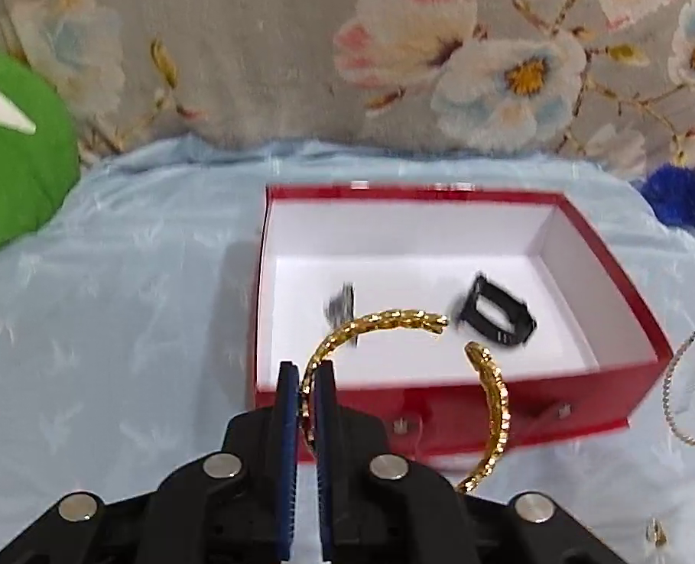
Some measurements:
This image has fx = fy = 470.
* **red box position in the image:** x=625, y=283
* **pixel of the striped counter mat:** not visible
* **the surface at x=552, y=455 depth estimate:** 34.4 centimeters
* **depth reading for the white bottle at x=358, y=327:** no white bottle visible
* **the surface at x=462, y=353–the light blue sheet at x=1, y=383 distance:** 42.9 centimeters
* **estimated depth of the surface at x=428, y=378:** 39.8 centimeters
